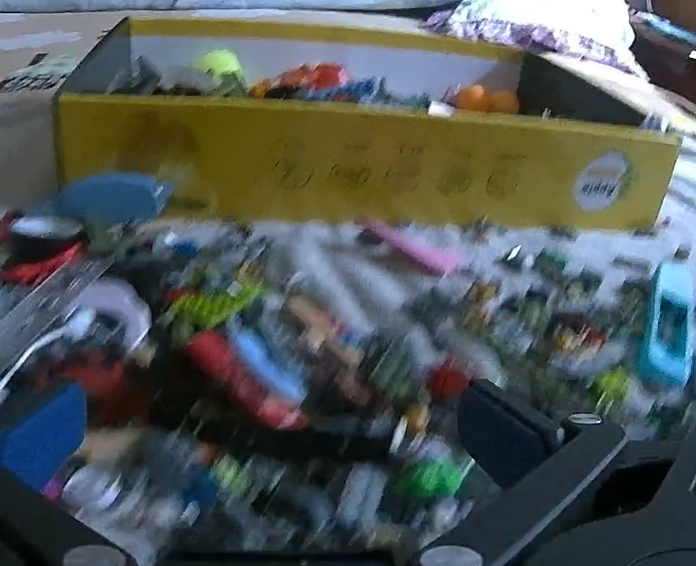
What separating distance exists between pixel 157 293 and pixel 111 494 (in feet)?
0.428

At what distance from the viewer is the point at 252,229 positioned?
41.2cm

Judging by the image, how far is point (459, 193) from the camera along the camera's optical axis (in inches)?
17.85

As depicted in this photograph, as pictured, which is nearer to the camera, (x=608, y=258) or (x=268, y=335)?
(x=268, y=335)

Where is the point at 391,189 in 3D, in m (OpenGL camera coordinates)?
(0.032, 0.068, -0.441)

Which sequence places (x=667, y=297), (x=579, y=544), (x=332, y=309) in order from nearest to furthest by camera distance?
(x=579, y=544), (x=332, y=309), (x=667, y=297)

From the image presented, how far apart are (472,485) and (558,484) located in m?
0.192

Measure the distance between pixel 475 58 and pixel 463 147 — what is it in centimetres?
35.1

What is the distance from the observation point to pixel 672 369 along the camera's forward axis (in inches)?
12.98

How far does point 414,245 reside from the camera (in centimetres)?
40.5

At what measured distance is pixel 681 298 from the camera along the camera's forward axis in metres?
0.397

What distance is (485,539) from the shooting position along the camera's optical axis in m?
0.069

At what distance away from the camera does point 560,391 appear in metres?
0.312

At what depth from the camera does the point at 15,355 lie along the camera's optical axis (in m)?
0.258

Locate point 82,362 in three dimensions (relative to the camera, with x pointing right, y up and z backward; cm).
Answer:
(-11.9, -3.8, -25.7)

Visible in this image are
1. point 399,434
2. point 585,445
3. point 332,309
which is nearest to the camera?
point 585,445

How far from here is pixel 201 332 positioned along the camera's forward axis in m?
0.308

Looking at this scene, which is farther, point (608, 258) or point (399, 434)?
point (608, 258)

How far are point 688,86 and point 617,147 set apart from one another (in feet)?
4.140

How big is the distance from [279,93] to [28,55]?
2.313 feet

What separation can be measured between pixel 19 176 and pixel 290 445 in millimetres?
352

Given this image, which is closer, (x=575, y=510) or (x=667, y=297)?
(x=575, y=510)

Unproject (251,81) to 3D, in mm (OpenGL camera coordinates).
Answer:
(-110, 236, -680)
